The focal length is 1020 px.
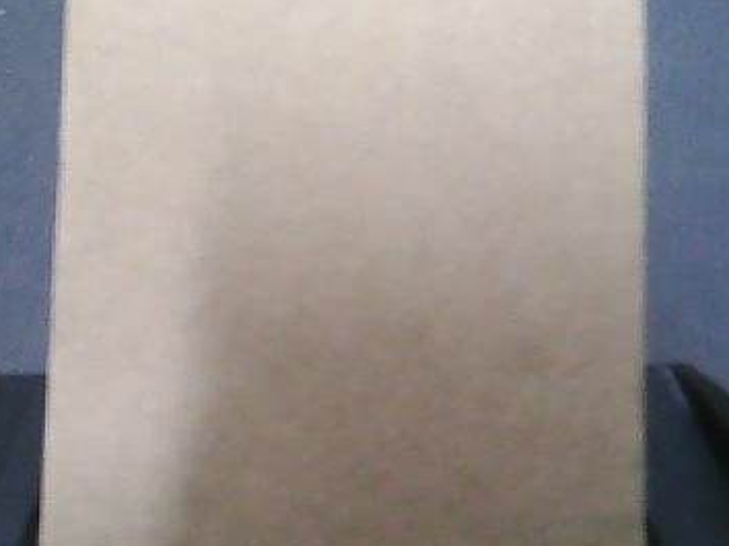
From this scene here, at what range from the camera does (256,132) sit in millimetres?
77

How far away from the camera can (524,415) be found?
79 millimetres

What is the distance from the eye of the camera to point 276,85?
0.252ft

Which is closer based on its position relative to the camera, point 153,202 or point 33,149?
point 153,202

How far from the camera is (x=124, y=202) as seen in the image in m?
0.079

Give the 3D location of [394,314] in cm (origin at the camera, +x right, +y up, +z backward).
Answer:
(0.2, -0.3, -7.7)

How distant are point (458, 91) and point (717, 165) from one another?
321 mm

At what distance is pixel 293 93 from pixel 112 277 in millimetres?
20

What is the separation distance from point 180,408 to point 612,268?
0.035 metres

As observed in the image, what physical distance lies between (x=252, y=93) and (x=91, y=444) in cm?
3.0

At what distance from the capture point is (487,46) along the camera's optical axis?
7.7 centimetres

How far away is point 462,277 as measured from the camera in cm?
7.7

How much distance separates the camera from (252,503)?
0.080 m

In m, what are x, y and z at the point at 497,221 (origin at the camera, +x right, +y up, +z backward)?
(0.010, 0.004, -0.077)

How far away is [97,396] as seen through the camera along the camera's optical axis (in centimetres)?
8.0

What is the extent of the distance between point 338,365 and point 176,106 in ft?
0.077

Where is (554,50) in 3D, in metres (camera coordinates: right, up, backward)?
(0.015, 0.017, -0.077)

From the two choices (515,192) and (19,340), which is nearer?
(515,192)

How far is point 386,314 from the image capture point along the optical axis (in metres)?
0.077

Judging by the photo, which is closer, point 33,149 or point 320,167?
point 320,167

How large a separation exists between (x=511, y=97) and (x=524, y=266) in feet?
0.042
